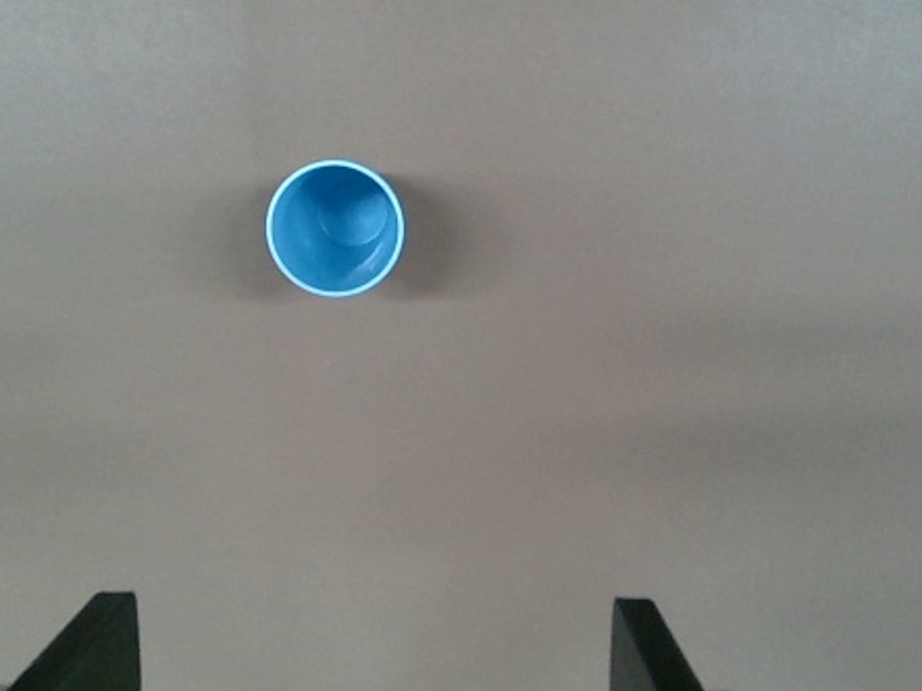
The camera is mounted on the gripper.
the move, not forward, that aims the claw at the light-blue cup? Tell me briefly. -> That's 5.4 cm to the left and 8.7 cm up.
